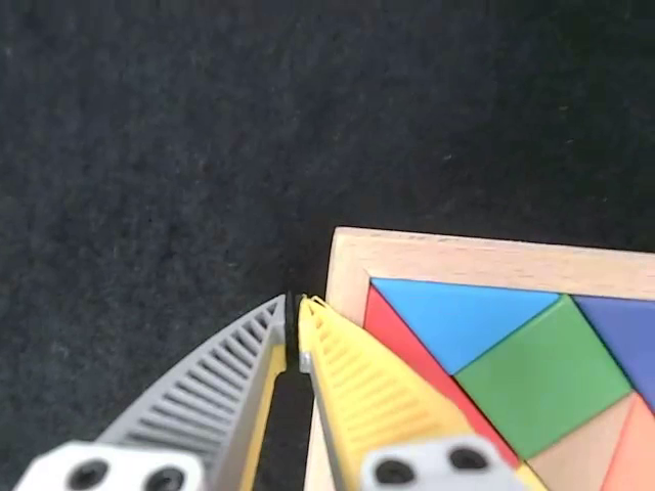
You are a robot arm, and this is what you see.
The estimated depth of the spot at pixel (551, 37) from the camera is 11.1 cm.
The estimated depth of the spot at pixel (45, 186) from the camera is 11.3 cm.
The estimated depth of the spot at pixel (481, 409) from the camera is 12.2 cm.
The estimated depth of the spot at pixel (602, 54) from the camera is 11.3 cm.
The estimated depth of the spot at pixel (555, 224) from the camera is 12.3 cm.
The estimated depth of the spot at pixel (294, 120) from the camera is 11.3 cm.
